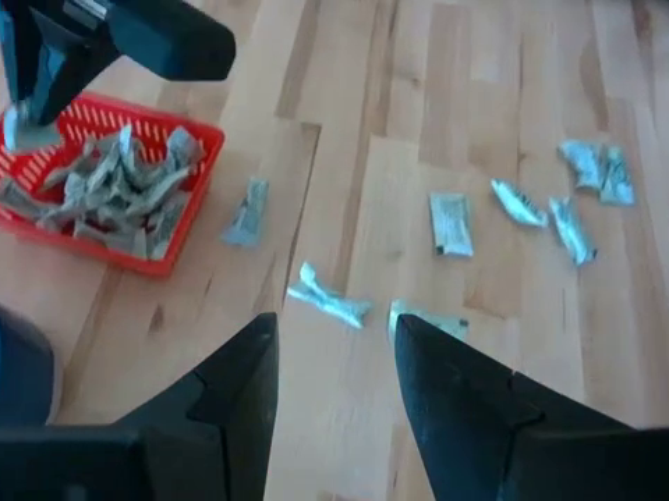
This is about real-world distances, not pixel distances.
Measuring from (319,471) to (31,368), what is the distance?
180 millimetres

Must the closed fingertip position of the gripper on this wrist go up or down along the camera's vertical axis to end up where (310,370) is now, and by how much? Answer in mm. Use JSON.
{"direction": "down", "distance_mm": 62}

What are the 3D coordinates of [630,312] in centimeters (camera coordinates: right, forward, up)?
(22.6, 36.2, -4.8)

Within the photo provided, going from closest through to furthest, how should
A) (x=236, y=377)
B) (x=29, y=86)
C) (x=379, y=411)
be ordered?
(x=236, y=377) → (x=29, y=86) → (x=379, y=411)

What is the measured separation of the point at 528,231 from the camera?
38.0 cm

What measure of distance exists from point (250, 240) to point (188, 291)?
59 millimetres

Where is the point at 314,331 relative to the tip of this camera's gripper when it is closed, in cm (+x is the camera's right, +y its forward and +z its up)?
(-1.6, 20.8, -3.7)

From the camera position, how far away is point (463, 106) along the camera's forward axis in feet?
1.41

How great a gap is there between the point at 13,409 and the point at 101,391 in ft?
0.22

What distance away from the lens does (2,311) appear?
22.7 centimetres

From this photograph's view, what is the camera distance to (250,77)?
40.9 centimetres

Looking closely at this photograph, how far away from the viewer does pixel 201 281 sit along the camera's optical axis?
321 mm

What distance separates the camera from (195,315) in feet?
1.02

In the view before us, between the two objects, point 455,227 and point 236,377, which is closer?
point 236,377

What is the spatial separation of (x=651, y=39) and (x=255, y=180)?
1.491ft

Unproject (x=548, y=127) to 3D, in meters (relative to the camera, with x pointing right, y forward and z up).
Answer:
(0.196, 0.432, 0.114)

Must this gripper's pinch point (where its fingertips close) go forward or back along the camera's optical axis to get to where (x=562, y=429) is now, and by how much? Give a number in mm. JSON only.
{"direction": "back", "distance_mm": 51}

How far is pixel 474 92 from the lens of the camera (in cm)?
43.8

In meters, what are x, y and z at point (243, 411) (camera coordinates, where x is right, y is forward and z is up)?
(-0.014, 0.066, -0.024)

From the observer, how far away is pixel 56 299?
0.983 ft

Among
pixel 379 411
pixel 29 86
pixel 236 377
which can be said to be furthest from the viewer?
pixel 379 411

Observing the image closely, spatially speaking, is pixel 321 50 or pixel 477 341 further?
pixel 321 50

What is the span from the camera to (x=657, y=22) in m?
0.52

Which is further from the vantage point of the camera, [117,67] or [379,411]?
[117,67]

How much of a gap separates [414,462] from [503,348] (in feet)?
0.34

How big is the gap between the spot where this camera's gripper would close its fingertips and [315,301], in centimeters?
21.5

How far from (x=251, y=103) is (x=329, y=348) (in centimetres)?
22.6
